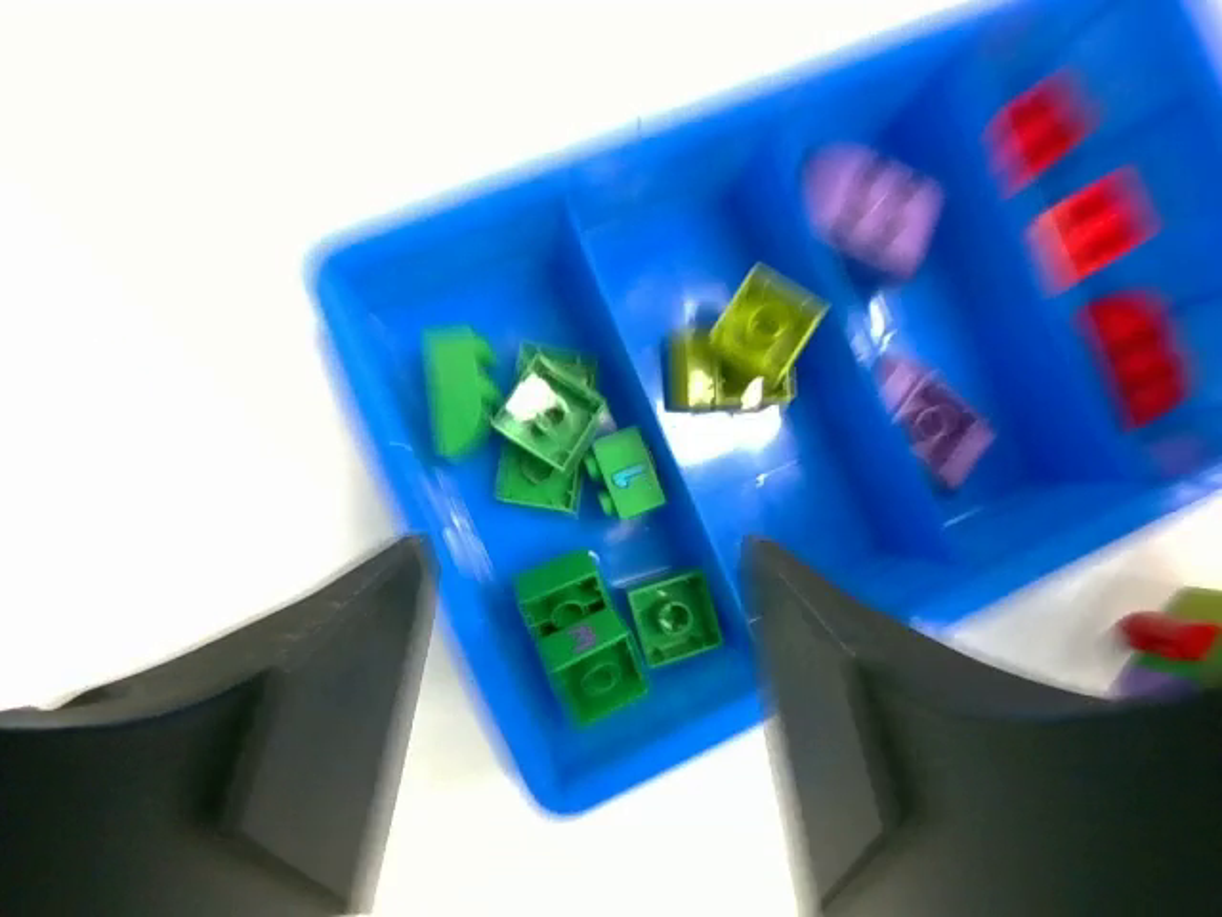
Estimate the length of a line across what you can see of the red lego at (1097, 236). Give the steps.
Actual size ≈ 3.3 cm
Edge pixels: (1073, 194), (1112, 262)
Size in pixels = √((1112 − 1073)² + (262 − 194)²) = 78 px
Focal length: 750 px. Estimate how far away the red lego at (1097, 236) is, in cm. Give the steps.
Distance from the camera = focal length × actual size ÷ size in pixels = 750 × 3.3 ÷ 78 = 31.7 cm
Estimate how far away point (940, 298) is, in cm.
34.6
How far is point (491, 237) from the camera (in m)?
0.27
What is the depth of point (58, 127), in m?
0.30
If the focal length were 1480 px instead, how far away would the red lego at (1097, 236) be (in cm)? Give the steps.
Distance from the camera = focal length × actual size ÷ size in pixels = 1480 × 3.3 ÷ 78 = 62.6 cm
